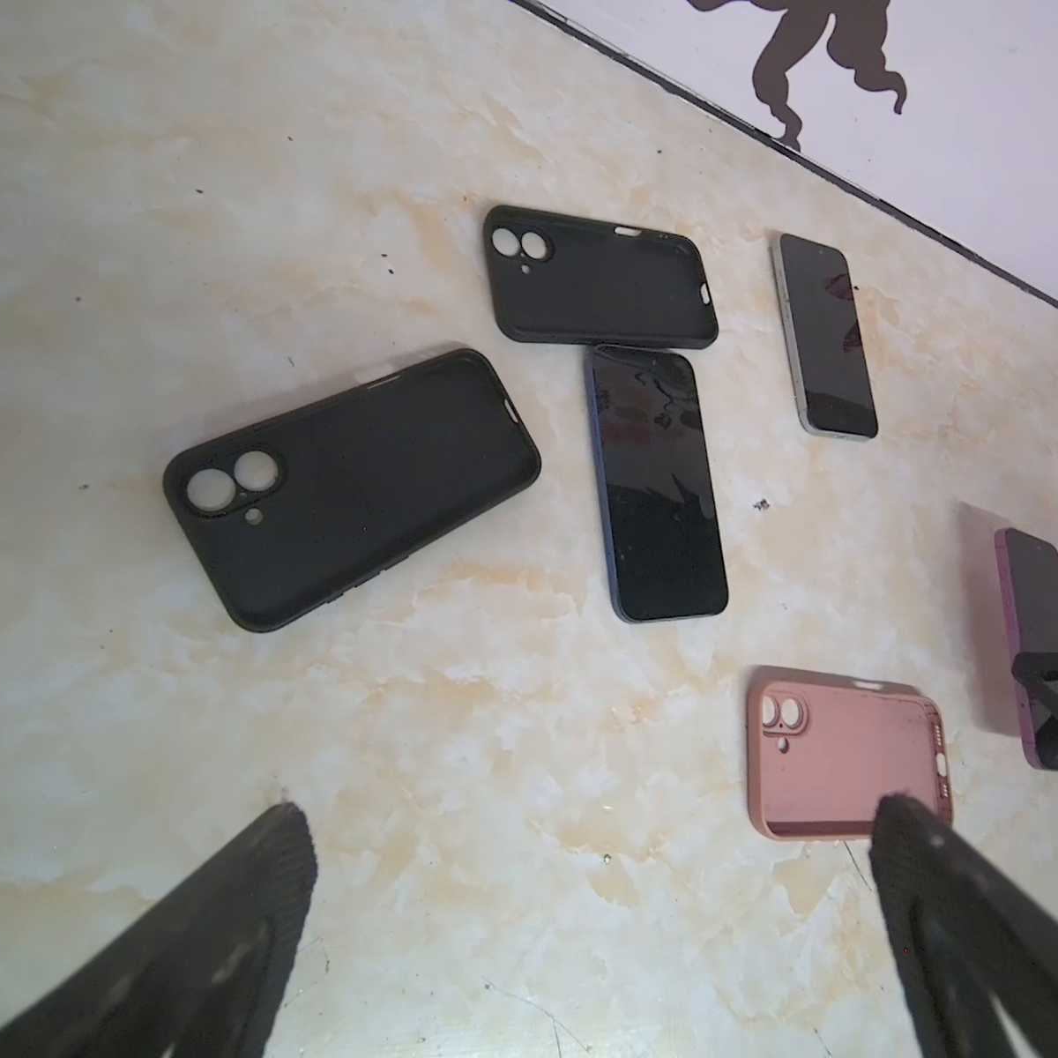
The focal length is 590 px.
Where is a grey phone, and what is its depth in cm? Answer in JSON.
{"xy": [826, 338], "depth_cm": 42.7}
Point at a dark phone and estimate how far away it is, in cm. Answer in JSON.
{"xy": [656, 486], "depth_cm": 32.7}
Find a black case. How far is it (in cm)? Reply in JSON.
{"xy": [354, 486], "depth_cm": 26.0}
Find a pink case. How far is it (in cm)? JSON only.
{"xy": [845, 761], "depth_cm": 34.2}
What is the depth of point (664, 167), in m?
0.413
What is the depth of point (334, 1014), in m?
0.212
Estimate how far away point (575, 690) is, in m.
0.283
